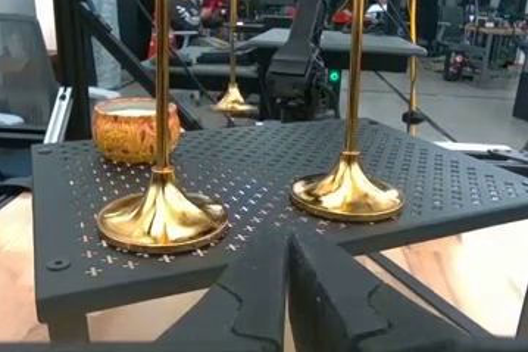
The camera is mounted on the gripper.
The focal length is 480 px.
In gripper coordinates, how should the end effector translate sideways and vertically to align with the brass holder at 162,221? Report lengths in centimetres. left by 4.8 cm, then down by 5.1 cm
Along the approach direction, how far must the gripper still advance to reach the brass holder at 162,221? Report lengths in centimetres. 10.7 cm
